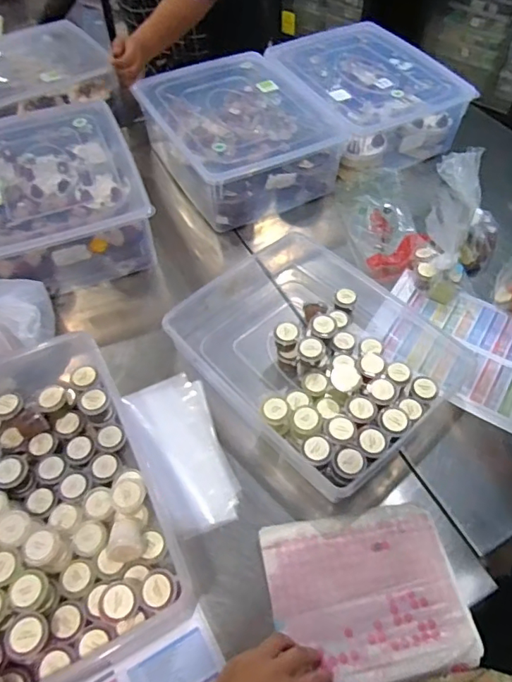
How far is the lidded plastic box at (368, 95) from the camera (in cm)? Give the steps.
Endpoints: (341, 26), (424, 161)
Actual size: about 33.3 cm
Size in the image = sqrt((424 - 341)^2 + (161 - 26)^2) = 158 px
Focal length: about 500 px
Distance = focal length * actual size / size in the image = 500 * 33.3 / 158 = 105.4 cm
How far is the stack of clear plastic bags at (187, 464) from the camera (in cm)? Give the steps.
Endpoints: (153, 384), (209, 530)
Actual size: about 20.7 cm
Size in the image = sqrt((209 - 153)^2 + (530 - 384)^2) = 156 px
Distance = focal length * actual size / size in the image = 500 * 20.7 / 156 = 66.3 cm
